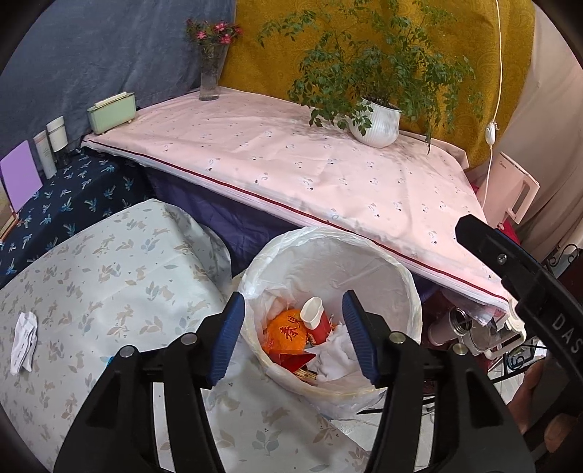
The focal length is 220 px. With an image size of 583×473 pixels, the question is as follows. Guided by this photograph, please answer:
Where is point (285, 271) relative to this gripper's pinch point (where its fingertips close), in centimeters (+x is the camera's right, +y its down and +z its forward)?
(-1.2, 2.5, 24.4)

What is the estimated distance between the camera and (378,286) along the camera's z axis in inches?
14.15

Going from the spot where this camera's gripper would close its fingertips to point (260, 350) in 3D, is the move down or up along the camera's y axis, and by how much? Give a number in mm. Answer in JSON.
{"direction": "down", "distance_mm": 86}

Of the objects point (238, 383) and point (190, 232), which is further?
point (190, 232)

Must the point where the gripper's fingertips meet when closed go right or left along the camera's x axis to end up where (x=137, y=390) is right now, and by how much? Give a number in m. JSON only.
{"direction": "left", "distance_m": 0.051}

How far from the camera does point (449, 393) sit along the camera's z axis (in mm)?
46

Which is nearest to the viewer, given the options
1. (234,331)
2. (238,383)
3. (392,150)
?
(234,331)

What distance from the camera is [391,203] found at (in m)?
0.411

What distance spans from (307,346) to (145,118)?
924mm

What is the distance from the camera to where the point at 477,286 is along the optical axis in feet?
0.960

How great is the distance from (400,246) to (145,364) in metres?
0.354

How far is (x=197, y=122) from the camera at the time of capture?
1.981ft

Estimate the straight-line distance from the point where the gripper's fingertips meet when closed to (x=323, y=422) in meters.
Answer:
0.175

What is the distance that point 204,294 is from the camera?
264 mm

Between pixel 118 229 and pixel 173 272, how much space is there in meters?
0.163

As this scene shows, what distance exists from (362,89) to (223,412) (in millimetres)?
807

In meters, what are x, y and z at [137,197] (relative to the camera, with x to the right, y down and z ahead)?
(-0.553, -0.139, 0.653)

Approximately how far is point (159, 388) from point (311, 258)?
12.11 inches

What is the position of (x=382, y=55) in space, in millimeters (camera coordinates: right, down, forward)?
(234, -471, 405)

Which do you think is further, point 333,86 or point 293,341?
point 333,86

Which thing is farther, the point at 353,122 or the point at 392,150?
the point at 392,150

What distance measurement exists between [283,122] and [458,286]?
2.136ft

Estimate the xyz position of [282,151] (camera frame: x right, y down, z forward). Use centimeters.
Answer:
(-2.2, -19.8, 49.6)

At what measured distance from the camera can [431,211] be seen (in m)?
0.418

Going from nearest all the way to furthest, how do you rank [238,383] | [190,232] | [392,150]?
[238,383], [190,232], [392,150]

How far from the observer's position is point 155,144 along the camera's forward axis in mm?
445

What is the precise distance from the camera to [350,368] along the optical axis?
337mm
